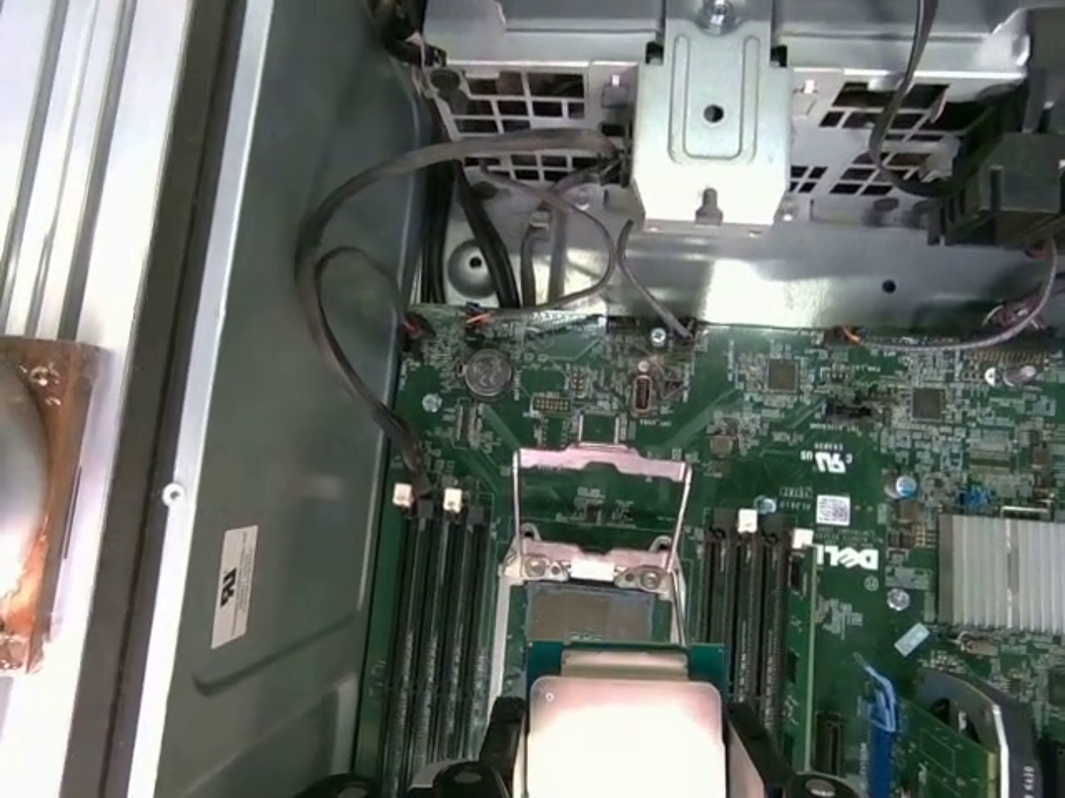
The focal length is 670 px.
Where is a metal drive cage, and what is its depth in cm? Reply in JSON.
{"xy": [716, 117], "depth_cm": 20.9}
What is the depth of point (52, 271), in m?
0.34
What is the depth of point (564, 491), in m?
0.28
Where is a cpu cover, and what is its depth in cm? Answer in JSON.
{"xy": [601, 458], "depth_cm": 22.6}
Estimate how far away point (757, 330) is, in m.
0.28
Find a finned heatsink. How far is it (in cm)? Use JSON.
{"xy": [999, 571], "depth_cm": 24.8}
